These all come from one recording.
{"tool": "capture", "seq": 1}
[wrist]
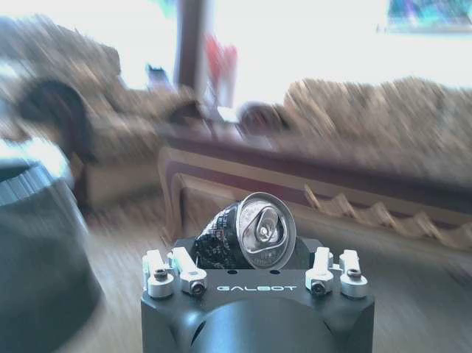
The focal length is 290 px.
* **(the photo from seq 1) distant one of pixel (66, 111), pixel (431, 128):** pixel (431, 128)
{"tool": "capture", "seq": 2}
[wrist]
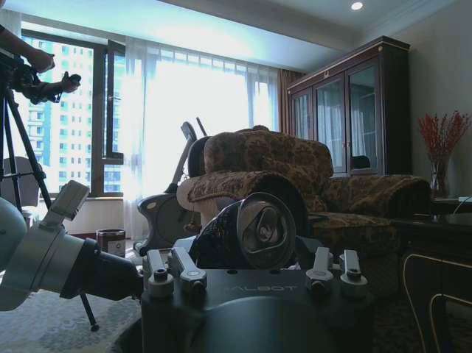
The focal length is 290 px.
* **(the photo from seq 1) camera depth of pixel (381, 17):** 1.86 m
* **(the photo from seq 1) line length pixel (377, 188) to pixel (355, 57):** 1.69 m
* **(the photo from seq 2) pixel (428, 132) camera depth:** 2.46 m
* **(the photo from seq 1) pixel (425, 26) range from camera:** 1.76 m
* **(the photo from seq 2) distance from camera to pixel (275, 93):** 4.05 m
